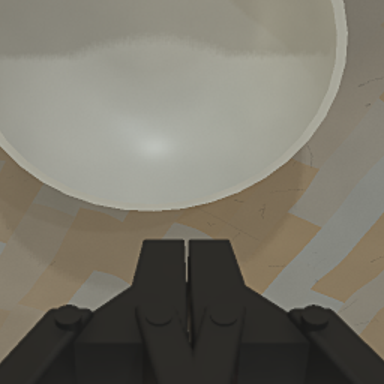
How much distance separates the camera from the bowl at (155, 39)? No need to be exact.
approximately 11 inches

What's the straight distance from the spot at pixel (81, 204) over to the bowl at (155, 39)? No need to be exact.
approximately 3 inches

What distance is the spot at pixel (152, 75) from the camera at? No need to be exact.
approximately 12 inches

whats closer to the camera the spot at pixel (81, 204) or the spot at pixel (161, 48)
the spot at pixel (161, 48)

